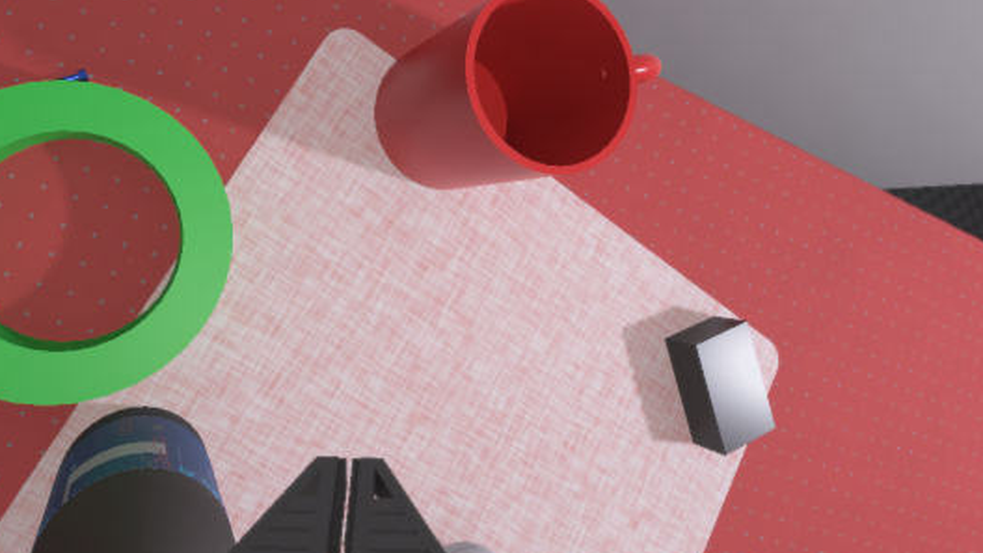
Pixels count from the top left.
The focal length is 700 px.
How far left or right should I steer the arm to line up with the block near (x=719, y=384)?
Approximately 159 millimetres right.

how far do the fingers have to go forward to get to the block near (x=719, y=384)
The block near (x=719, y=384) is 176 millimetres ahead.

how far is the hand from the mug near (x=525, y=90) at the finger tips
Something like 219 millimetres.

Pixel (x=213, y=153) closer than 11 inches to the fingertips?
yes

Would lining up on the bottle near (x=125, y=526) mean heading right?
no

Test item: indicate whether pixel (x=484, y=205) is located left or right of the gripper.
Right for pixel (x=484, y=205).

